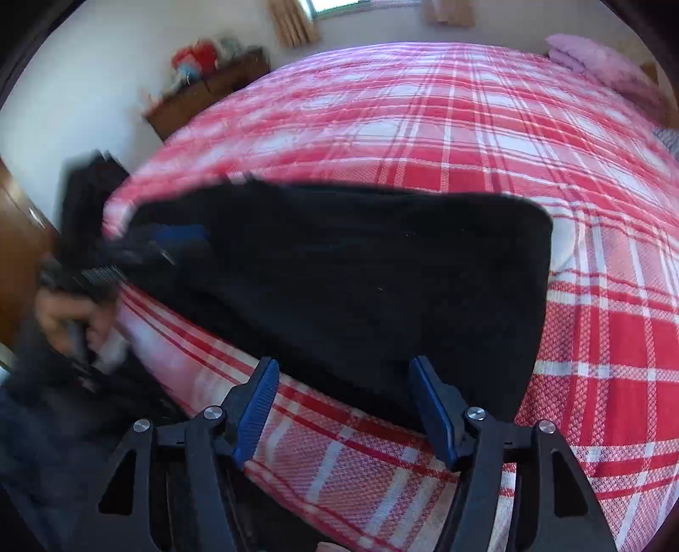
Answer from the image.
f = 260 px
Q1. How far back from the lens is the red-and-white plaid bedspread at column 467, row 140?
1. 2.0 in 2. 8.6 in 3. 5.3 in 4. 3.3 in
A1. 2. 8.6 in

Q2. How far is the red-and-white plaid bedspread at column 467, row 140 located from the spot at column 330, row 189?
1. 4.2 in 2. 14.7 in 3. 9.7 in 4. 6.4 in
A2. 4. 6.4 in

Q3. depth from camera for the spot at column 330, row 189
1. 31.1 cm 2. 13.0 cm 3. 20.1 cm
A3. 3. 20.1 cm

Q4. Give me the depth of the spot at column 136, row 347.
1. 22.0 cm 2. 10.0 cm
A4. 1. 22.0 cm

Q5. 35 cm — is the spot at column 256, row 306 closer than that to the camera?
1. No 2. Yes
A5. 2. Yes

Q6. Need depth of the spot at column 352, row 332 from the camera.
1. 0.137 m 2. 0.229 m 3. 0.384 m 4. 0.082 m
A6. 1. 0.137 m

